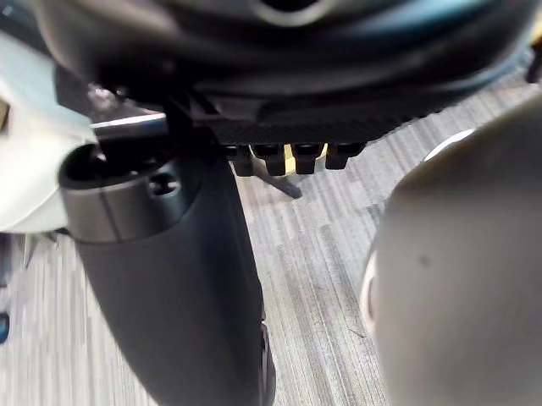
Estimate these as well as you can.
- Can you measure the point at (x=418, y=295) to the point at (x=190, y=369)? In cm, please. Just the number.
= 7.7
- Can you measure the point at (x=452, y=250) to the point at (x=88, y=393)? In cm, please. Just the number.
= 128.3
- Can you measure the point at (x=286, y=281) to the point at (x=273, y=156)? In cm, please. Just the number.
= 60.4
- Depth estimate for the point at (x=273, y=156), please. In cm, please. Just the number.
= 10.5
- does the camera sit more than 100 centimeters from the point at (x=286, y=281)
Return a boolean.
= false
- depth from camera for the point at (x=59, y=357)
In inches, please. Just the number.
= 40.0
